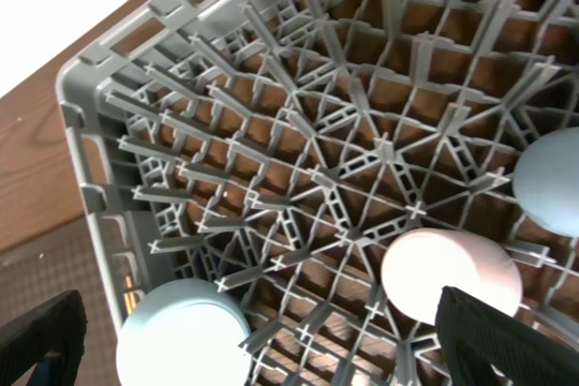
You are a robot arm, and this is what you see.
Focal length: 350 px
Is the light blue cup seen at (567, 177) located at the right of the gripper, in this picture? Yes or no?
Yes.

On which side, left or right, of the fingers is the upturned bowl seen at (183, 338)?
left

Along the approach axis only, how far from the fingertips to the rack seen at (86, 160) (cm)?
25.5

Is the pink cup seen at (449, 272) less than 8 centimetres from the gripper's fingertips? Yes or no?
No.

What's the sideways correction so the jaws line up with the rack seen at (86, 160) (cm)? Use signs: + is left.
17.9

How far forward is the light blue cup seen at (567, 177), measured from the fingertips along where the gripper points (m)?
0.116

